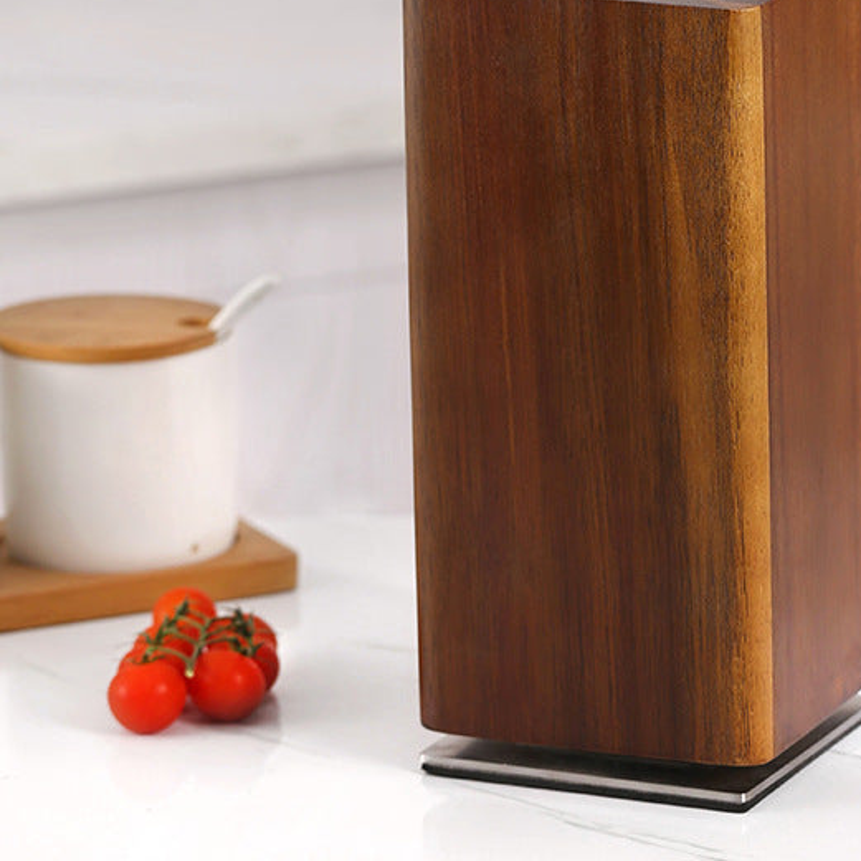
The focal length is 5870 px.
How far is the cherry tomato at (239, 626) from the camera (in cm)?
187.5
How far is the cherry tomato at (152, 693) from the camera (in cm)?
184.7
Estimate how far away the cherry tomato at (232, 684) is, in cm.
185.4
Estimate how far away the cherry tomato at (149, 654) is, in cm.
186.1
